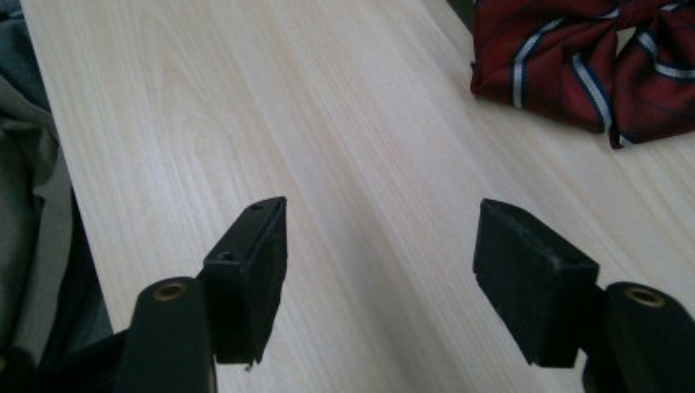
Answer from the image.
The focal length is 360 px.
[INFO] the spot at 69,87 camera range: 0.203 m.
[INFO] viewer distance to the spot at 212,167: 0.184 m.
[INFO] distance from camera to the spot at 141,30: 0.212 m.
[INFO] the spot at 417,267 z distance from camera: 0.165 m.
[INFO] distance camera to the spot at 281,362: 0.157 m.
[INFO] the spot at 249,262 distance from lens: 0.071 m.
